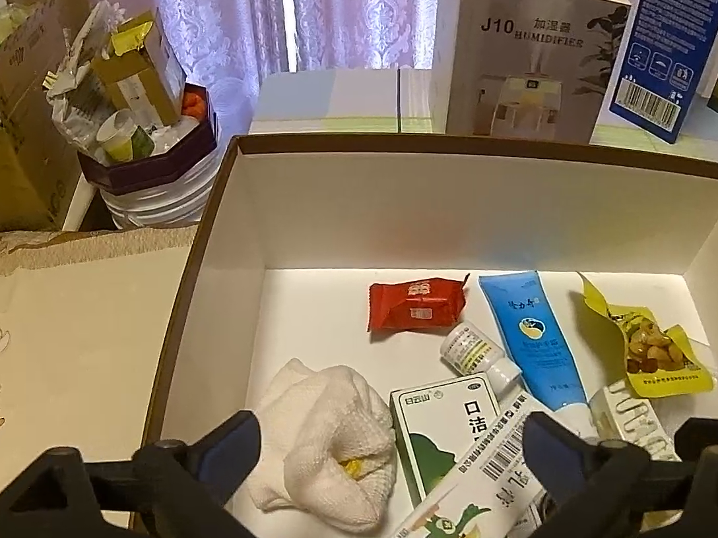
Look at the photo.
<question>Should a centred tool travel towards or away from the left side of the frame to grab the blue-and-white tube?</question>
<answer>away from</answer>
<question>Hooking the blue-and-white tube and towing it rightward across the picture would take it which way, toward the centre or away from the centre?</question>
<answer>away from the centre</answer>
